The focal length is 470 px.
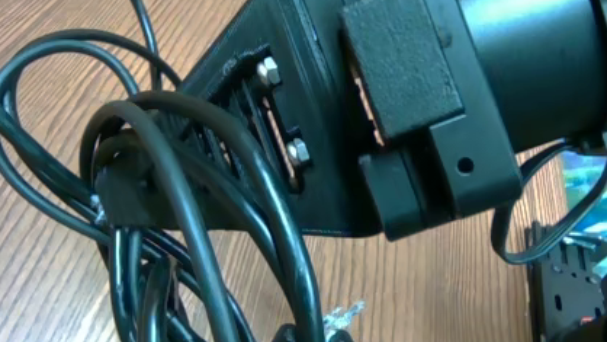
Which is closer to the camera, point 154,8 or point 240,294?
point 240,294

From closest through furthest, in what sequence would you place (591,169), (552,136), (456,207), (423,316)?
(456,207)
(552,136)
(423,316)
(591,169)

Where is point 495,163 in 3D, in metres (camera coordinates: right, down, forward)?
(0.034, -0.001, 0.082)

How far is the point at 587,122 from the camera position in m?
0.114

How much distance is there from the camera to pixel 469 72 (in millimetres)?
84

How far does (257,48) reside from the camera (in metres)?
0.114

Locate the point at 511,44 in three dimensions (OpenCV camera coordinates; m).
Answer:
(0.045, -0.027, 0.100)

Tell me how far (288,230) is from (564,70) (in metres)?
0.070

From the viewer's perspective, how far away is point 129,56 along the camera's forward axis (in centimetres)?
52.7

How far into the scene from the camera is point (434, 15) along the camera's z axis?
0.085 meters

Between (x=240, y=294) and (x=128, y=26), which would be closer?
(x=240, y=294)

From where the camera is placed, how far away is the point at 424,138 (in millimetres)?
90

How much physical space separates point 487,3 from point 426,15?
26 millimetres

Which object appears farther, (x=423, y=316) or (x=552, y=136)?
(x=423, y=316)

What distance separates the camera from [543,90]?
0.104 m

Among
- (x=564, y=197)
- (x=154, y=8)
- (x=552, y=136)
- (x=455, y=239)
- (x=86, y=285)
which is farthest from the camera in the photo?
(x=154, y=8)

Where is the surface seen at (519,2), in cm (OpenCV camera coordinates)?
(4.7, -3.6, 10.0)

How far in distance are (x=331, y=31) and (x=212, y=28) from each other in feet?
1.688

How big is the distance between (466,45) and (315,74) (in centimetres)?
3.4

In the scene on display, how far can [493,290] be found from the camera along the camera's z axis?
438mm

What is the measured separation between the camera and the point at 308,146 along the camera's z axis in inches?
4.40

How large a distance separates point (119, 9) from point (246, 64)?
52.1 centimetres

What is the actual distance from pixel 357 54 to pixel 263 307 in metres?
0.327
